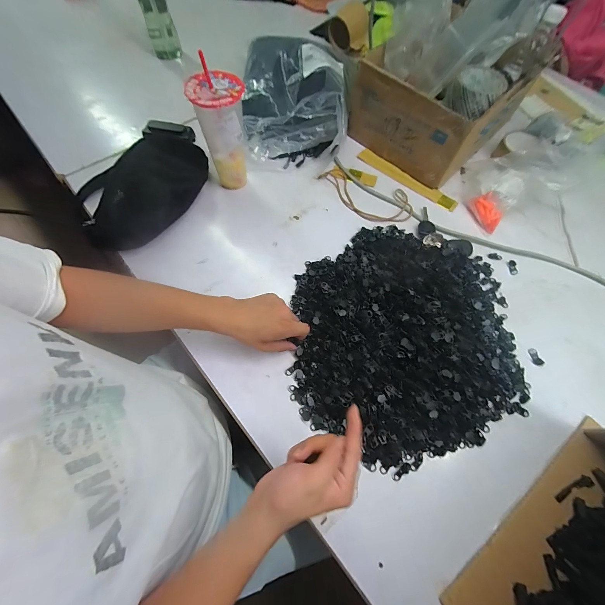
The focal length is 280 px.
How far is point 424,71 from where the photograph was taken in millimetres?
609

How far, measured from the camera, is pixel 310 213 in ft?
1.876

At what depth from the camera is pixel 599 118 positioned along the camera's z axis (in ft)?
2.370

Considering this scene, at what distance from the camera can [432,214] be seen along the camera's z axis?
0.574 meters

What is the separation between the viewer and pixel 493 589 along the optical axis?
335mm

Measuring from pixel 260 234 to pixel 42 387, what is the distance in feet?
1.335

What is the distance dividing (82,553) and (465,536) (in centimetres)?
40.7

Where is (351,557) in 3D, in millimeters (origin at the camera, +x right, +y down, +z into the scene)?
(61, 312, 347)

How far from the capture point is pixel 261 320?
1.279ft

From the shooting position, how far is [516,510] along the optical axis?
37.1 centimetres

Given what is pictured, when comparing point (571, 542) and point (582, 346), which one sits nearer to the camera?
point (571, 542)

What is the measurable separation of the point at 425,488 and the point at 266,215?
51.9 centimetres

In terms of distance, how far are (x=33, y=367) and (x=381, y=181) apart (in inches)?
24.91

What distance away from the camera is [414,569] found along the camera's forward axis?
0.344m

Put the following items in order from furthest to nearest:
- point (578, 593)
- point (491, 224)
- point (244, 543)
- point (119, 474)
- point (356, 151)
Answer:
point (356, 151)
point (491, 224)
point (578, 593)
point (244, 543)
point (119, 474)

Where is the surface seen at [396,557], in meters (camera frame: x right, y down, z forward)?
(0.115, 0.314, 0.349)

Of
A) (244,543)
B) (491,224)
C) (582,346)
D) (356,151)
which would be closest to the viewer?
(244,543)

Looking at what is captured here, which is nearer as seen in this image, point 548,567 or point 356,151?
point 548,567

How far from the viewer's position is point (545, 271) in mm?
538

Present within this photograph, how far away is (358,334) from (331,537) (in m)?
0.262

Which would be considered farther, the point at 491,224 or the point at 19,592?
the point at 491,224

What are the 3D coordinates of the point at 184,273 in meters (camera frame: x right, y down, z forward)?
(-0.211, -0.052, 0.508)

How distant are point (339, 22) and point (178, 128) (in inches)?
20.46
